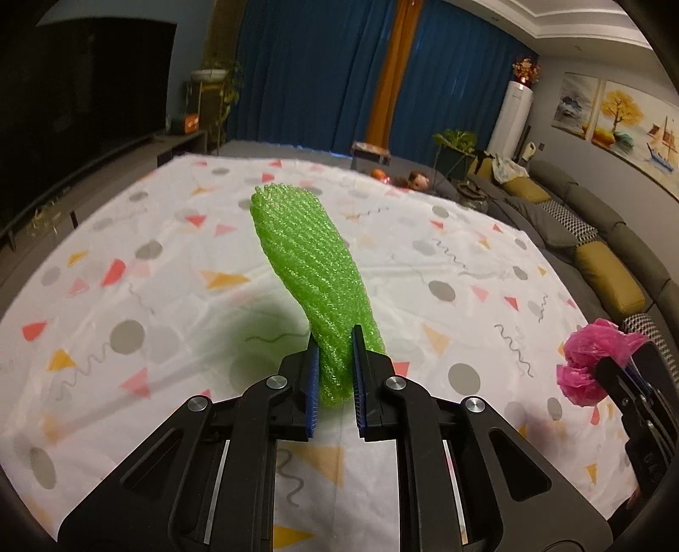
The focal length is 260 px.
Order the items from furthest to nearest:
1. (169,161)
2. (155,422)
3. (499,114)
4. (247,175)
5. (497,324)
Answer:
(499,114), (169,161), (247,175), (497,324), (155,422)

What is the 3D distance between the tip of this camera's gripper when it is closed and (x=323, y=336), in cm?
2.6

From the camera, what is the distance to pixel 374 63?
2153mm

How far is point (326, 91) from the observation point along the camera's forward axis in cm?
238.5

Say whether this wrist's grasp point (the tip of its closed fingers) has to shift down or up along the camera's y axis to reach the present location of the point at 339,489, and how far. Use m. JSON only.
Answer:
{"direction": "down", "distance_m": 0.081}

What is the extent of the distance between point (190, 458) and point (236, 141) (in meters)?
3.321

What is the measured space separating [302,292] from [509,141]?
130.61 inches

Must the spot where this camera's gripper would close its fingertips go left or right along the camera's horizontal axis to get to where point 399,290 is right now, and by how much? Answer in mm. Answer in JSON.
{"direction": "right", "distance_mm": 58}

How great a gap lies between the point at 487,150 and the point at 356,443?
340.8 centimetres

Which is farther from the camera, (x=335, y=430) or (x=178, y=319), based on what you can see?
(x=178, y=319)

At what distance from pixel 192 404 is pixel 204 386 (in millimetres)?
83

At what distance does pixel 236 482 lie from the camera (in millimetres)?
39

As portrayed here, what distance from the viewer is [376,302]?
0.709ft

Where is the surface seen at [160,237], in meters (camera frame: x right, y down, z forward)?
(-0.183, -0.035, 0.222)

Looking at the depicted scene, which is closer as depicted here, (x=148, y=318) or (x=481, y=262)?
(x=148, y=318)

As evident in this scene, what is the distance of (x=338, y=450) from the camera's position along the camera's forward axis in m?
0.119

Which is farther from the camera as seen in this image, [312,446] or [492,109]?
[492,109]

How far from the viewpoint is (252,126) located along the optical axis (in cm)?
263.1

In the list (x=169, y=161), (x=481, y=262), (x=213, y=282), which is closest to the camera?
(x=213, y=282)

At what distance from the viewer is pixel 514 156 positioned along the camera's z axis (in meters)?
2.402

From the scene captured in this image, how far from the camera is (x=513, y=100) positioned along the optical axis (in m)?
1.979

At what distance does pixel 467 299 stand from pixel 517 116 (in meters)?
3.204

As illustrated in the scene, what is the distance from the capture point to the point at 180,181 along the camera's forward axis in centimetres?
32.6

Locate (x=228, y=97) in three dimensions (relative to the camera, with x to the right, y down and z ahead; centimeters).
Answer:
(-86.3, -138.1, 160.0)

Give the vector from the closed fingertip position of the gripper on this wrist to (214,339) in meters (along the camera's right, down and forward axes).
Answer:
(-0.082, 0.012, 0.026)

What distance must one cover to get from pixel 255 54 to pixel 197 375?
3287 mm

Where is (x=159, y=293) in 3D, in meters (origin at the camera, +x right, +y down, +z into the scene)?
(-0.142, 0.018, 0.171)
